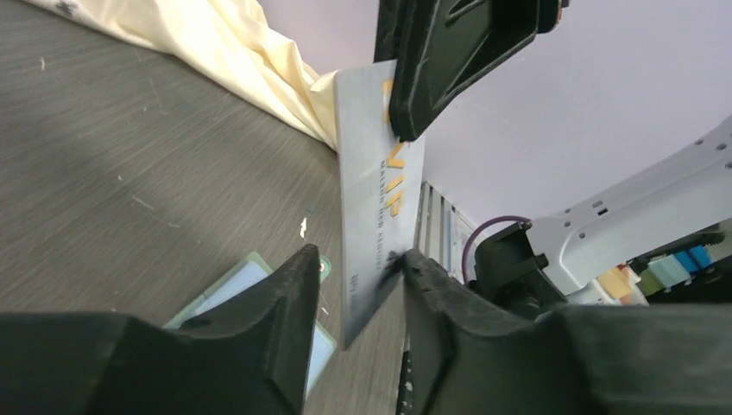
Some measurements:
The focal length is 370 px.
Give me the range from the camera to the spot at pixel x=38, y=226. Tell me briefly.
That's 8.6 inches.
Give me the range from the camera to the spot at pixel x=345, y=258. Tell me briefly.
That's 4.1 inches.
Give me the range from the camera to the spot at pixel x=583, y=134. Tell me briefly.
That's 23.3 inches.
